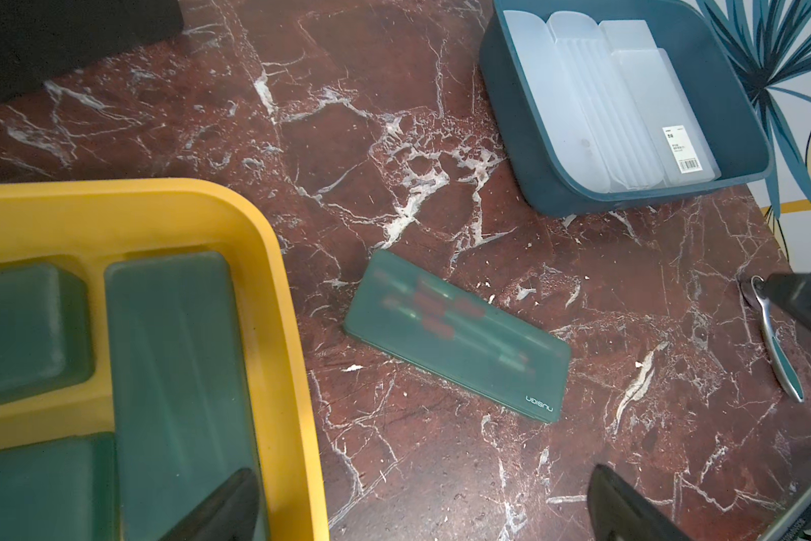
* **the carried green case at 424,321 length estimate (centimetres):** 19.7
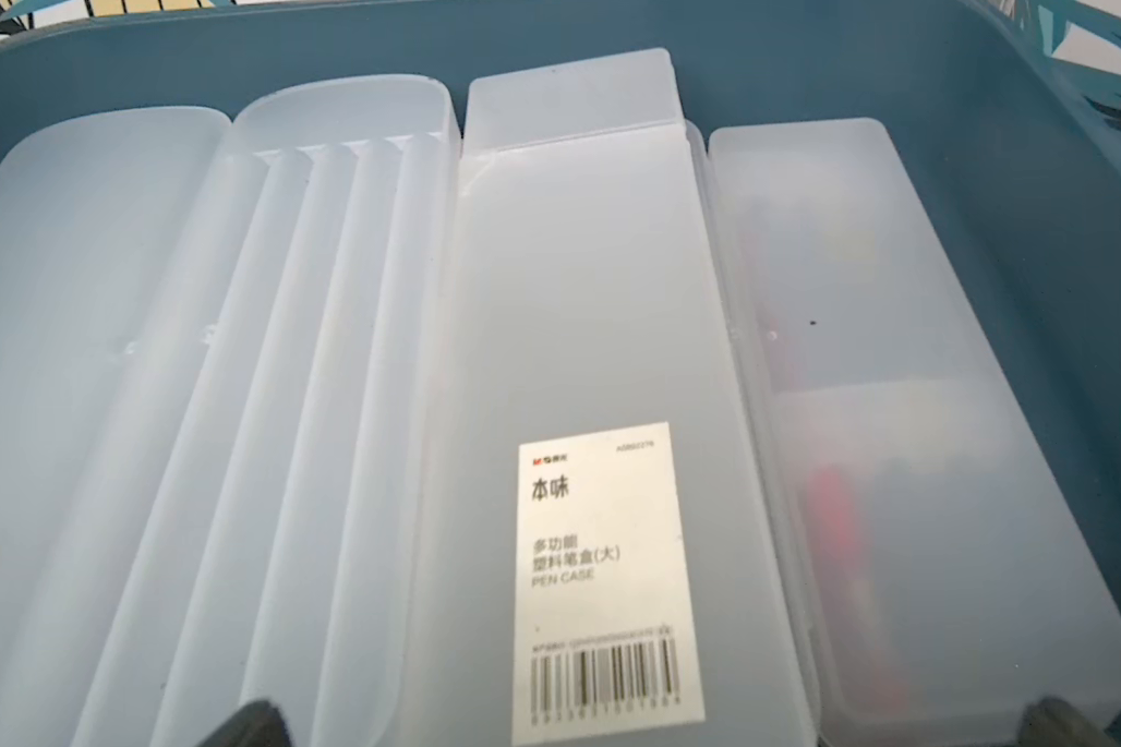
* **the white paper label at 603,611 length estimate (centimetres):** 5.5
